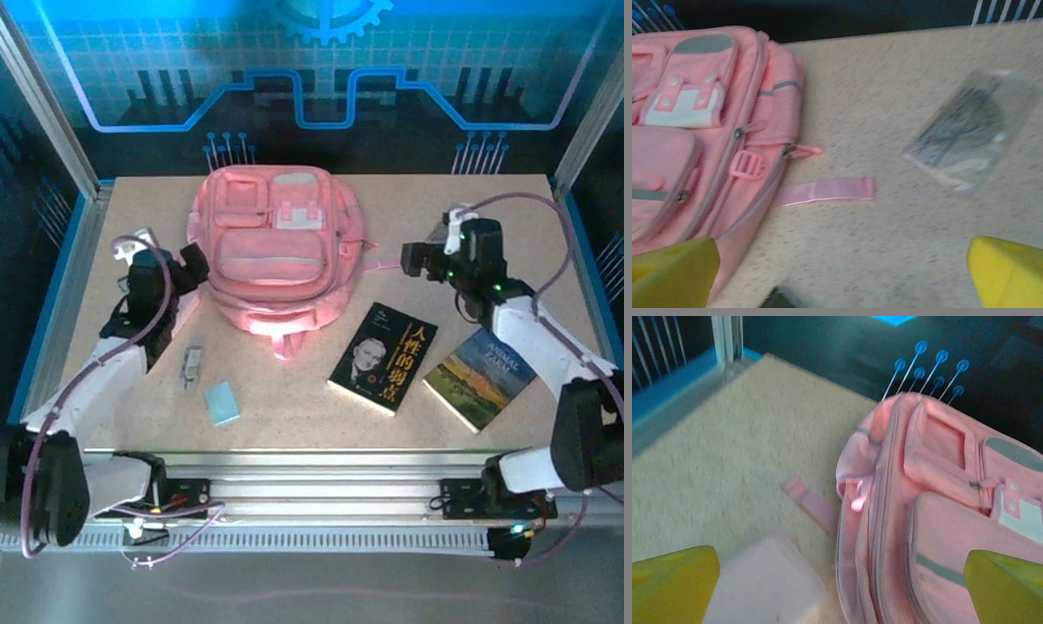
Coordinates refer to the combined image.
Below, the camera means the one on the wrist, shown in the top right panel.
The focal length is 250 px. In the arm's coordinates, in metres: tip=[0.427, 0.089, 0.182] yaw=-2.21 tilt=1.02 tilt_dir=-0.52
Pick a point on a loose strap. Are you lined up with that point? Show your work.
Loose strap: pixel (827, 191)
Going straight down, the gripper lands at: (877, 285)
Gap right in the image: about -0.048 m
Gap up in the image: about 0.099 m
Image right, in the arm's axes = (cos(yaw), sin(yaw)) = (cos(-2.21), sin(-2.21)) = (-0.597, -0.803)
Image up, in the arm's axes = (-sin(yaw), cos(yaw)) = (0.803, -0.597)
Move = gap right * image right + gap up * image up = -0.048 * (-0.597, -0.803) + 0.099 * (0.803, -0.597) = (0.108, -0.021) m
Target = tip + move = (0.427, 0.089) + (0.108, -0.021) = (0.535, 0.068) m
Distance to move = sqrt(0.108^2 + (-0.021)^2) = 0.110 m
Lined up (within 0.02 m)? 0.110 >= 0.02, so no
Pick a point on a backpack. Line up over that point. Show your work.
Backpack: pixel (702, 128)
Going straight down, the gripper lands at: (877, 285)
Gap right in the image: about -0.198 m
Gap up in the image: about 0.174 m
Image right, in the arm's axes = (cos(yaw), sin(yaw)) = (cos(-2.21), sin(-2.21)) = (-0.597, -0.803)
Image up, in the arm's axes = (-sin(yaw), cos(yaw)) = (0.803, -0.597)
Move = gap right * image right + gap up * image up = -0.198 * (-0.597, -0.803) + 0.174 * (0.803, -0.597) = (0.258, 0.055) m
Target = tip + move = (0.427, 0.089) + (0.258, 0.055) = (0.685, 0.144) m
Distance to move = sqrt(0.258^2 + 0.055^2) = 0.264 m
Lined up before the move (within 0.02 m)? 0.264 >= 0.02, so no
